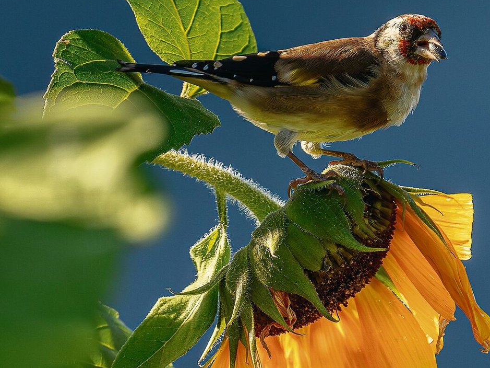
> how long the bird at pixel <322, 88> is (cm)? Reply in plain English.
13.2 centimeters end to end.
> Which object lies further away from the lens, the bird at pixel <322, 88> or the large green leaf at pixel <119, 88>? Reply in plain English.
The more distant is the bird.
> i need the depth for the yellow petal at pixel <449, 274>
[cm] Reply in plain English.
Looks like 34.7 centimeters.
